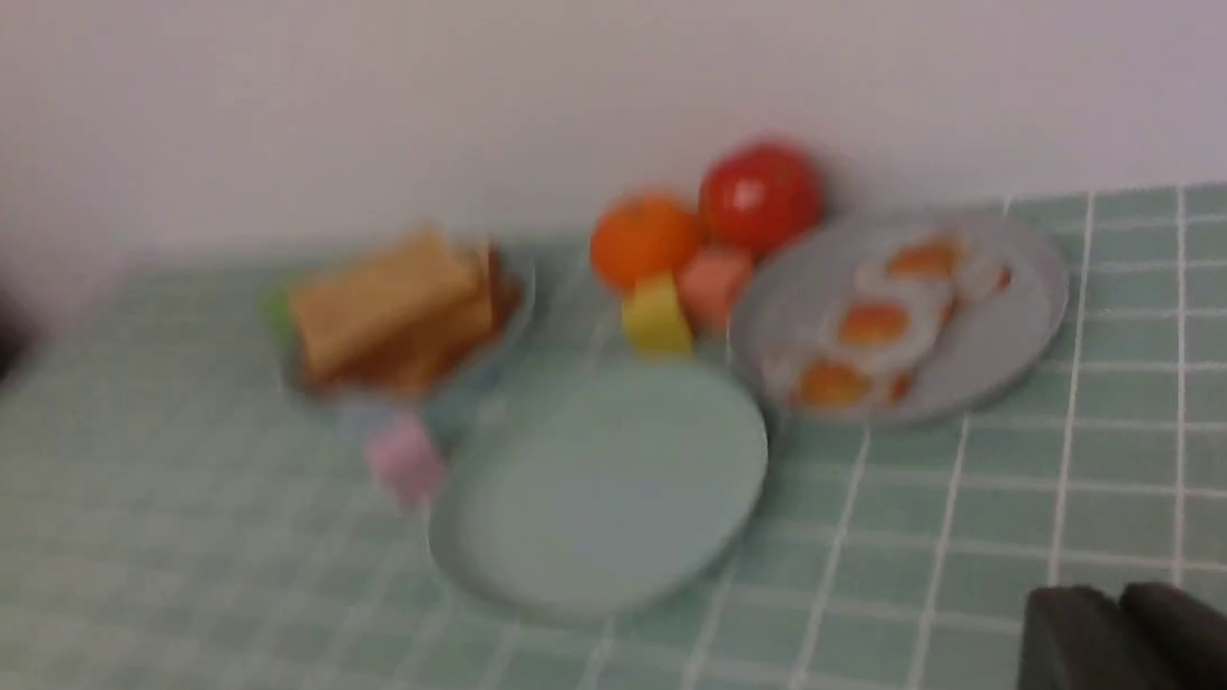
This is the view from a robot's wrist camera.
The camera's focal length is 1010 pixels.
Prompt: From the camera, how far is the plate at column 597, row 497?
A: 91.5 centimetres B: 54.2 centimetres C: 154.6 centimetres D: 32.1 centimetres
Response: B

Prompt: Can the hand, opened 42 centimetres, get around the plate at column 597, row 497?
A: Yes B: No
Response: A

